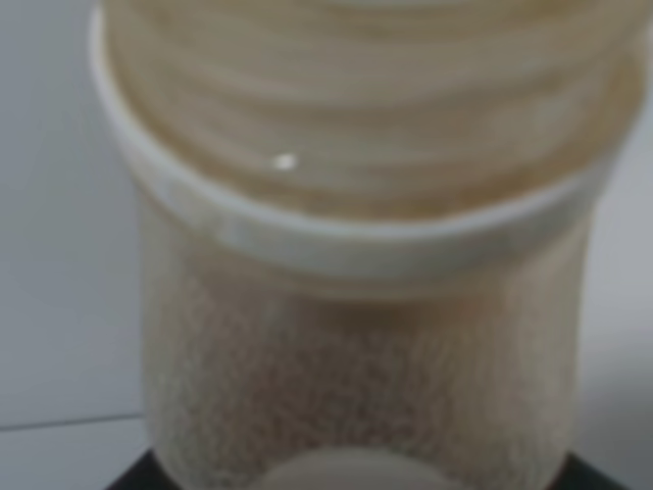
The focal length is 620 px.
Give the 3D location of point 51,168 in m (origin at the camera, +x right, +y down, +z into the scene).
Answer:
(-0.140, -0.040, 0.312)

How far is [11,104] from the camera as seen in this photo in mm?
296

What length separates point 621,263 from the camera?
9.38 inches

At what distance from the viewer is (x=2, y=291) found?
1.109 ft

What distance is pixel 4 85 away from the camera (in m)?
0.292

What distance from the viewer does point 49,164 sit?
31.1cm

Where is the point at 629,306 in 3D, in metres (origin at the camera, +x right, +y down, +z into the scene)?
(0.111, 0.022, 0.234)

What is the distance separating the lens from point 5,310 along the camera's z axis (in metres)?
0.343

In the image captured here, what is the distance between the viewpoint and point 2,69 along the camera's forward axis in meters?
0.288

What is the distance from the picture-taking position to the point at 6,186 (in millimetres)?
313

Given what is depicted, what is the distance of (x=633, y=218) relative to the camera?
235mm
